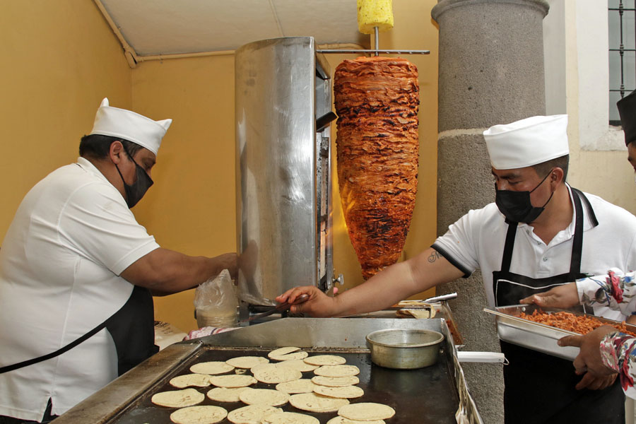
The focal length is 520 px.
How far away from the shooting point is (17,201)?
3156 mm

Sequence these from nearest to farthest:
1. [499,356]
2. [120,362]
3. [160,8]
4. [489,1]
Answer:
1. [499,356]
2. [120,362]
3. [489,1]
4. [160,8]

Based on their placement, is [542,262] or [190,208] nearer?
[542,262]

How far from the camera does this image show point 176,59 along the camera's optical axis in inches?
171

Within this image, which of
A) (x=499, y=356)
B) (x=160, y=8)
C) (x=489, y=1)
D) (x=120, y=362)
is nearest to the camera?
(x=499, y=356)

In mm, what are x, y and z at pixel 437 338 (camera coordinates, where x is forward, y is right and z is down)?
(1938, 449, 475)

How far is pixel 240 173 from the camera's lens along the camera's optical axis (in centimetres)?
240

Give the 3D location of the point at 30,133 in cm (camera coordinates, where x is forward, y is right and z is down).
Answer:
(327, -182, -49)

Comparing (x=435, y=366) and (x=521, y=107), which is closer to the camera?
(x=435, y=366)

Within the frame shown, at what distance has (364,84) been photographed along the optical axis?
247 centimetres

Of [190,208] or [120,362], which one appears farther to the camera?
[190,208]

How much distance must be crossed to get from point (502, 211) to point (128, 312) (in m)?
1.52

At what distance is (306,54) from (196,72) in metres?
2.32

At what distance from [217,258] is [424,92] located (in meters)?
2.15

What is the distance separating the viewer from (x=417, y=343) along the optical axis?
6.52ft

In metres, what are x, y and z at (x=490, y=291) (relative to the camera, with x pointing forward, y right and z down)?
(2.21, 0.74, 0.34)

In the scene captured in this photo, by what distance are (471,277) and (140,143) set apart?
199cm

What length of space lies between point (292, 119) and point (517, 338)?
126cm

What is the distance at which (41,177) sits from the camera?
3.38 meters

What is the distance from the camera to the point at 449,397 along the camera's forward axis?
1.61m

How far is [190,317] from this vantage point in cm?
441

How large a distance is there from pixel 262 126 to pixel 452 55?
1.39 meters

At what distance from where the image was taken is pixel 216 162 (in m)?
4.35
